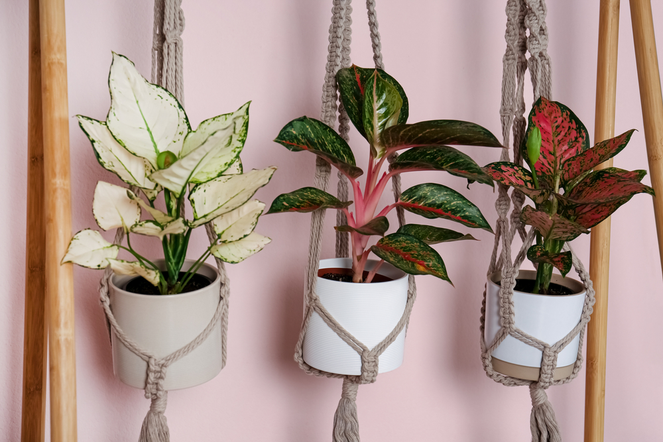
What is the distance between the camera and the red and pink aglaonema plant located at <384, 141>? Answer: That's 83.1 cm.
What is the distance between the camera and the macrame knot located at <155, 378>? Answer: That's 78.6 cm.
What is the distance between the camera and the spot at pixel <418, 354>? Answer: That's 110.8 cm.
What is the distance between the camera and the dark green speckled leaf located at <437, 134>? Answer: That's 78.5 cm.
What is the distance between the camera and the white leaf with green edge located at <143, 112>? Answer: That's 75.8 cm.
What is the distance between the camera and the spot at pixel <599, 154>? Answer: That's 83.5 cm.
